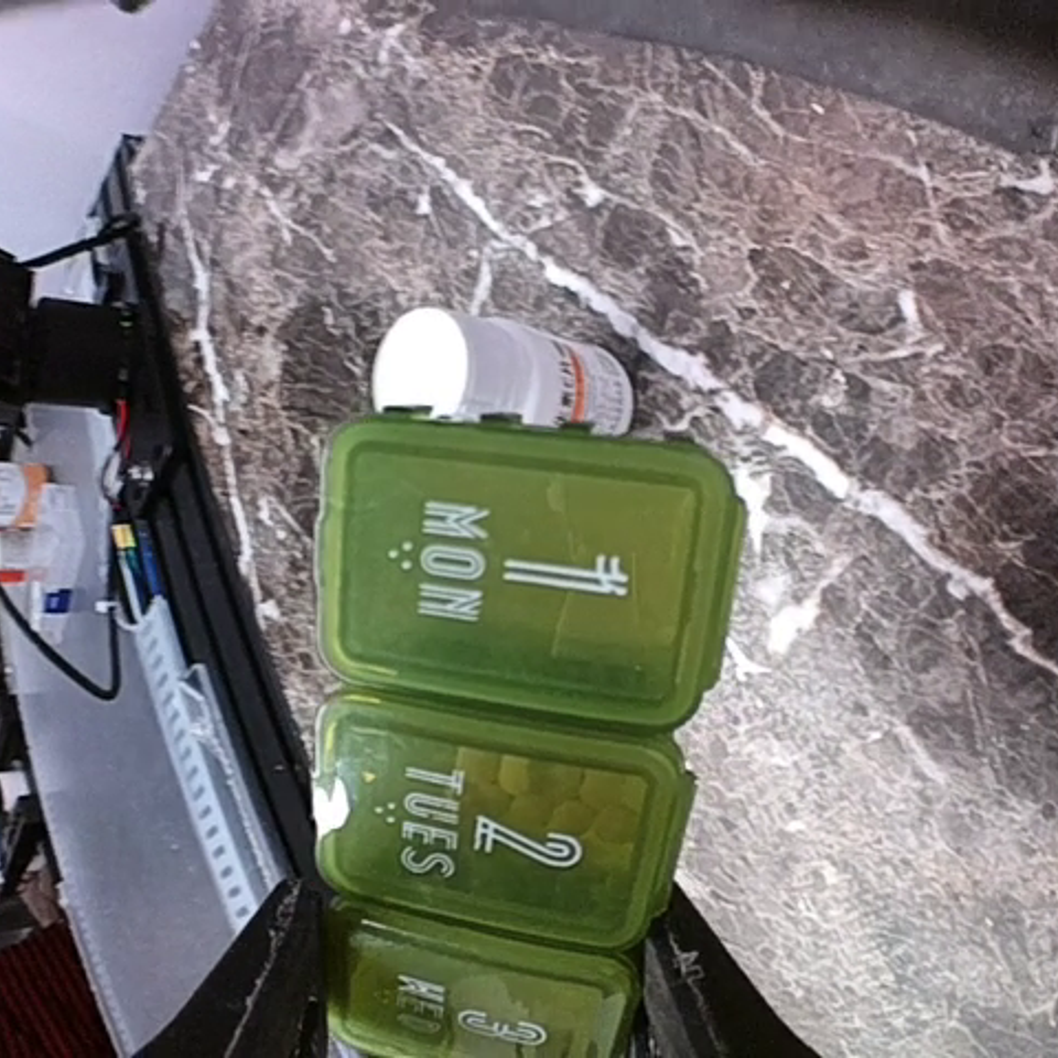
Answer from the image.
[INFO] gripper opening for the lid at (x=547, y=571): 2.7 cm.
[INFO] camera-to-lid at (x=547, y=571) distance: 7.1 cm.
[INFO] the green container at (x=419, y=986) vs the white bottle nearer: The green container.
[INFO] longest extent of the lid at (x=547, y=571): 4.1 cm.
